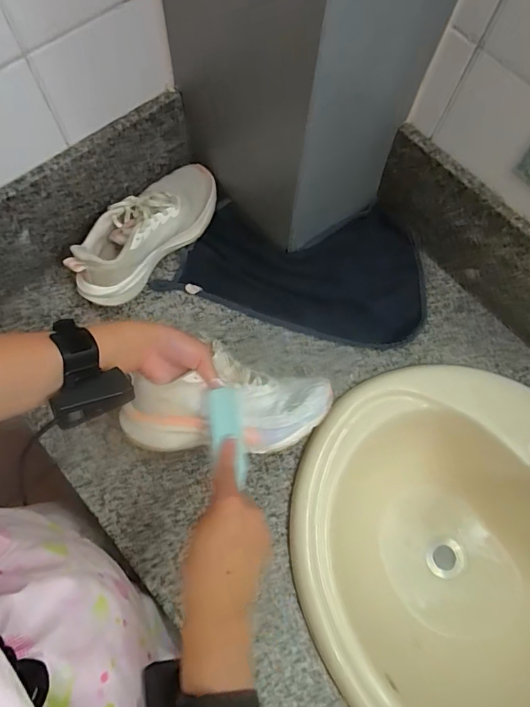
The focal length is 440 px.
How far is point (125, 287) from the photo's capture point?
593 mm

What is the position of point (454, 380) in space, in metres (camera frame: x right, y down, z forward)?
(0.257, 0.037, 0.606)

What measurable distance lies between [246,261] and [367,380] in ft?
0.79

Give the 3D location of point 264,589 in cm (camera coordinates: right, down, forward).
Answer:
(-0.1, 27.2, 51.4)

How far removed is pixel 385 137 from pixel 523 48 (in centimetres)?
18.9

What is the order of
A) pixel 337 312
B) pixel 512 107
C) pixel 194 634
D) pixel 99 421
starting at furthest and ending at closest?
pixel 337 312, pixel 99 421, pixel 512 107, pixel 194 634

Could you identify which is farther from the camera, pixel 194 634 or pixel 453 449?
pixel 453 449

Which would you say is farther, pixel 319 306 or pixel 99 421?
pixel 319 306

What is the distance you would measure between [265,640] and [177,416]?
0.893 feet

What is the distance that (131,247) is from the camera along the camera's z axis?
562mm

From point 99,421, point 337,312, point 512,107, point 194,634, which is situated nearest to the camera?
point 194,634

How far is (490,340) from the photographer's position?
25.34 inches

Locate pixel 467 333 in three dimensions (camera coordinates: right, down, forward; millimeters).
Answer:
(293, -29, 647)

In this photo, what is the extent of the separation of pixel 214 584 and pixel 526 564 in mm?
505

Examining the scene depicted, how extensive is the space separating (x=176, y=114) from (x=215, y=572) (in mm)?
555

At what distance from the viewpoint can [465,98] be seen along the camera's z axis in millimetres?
506

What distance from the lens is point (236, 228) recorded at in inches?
25.56

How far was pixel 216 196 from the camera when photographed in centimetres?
64.9

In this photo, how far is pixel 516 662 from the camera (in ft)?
1.86

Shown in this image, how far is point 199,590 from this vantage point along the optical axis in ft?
1.14

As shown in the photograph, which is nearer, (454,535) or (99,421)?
(99,421)

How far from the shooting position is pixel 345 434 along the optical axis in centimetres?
57.6

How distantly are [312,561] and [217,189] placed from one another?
0.52 m
